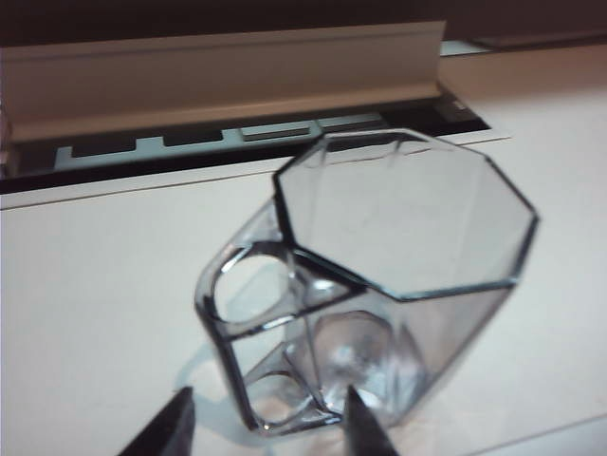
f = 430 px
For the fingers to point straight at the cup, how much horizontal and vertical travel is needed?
6 millimeters right and 11 millimeters up.
